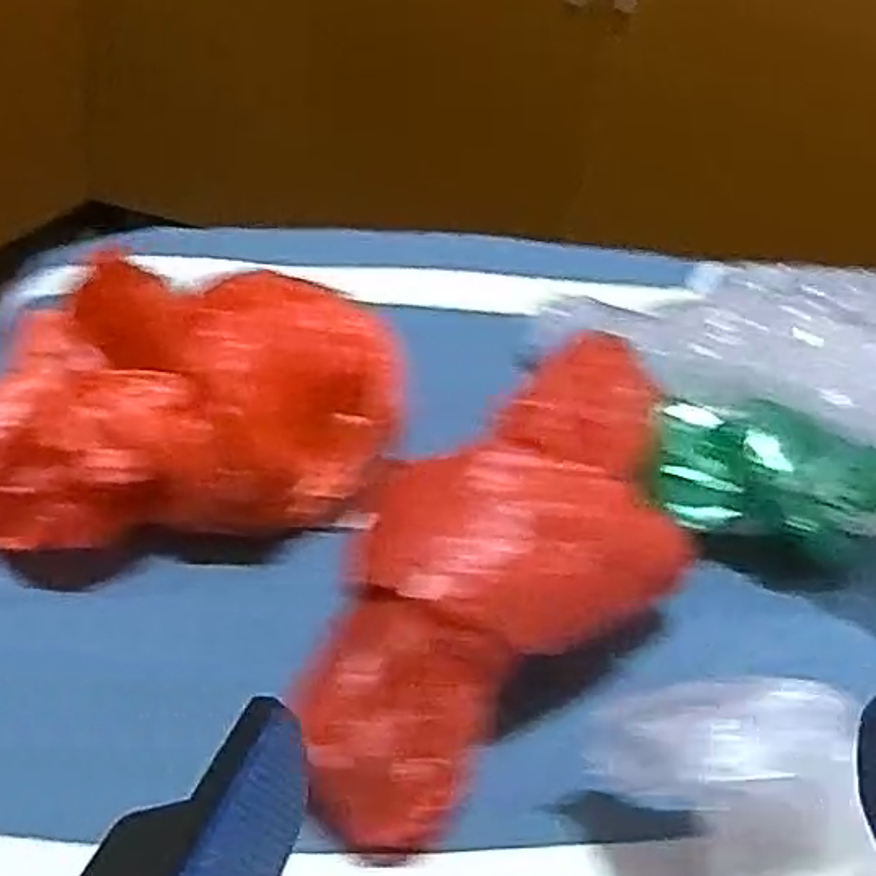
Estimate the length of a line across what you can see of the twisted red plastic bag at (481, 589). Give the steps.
Physical size ≈ 5.1 cm
Opposite edges: (378, 492), (549, 653)
Size in pixels = √((549 − 378)² + (653 − 492)²) = 235 px
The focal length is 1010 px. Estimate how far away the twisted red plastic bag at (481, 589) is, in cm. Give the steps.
Depth = focal length × physical size ÷ size in pixels = 1010 × 5.1 ÷ 235 = 21.9 cm
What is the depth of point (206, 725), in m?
0.208
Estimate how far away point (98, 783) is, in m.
0.188
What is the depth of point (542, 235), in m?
1.234
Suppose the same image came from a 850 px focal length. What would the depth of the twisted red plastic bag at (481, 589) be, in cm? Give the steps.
Depth = focal length × physical size ÷ size in pixels = 850 × 5.1 ÷ 235 = 18.4 cm
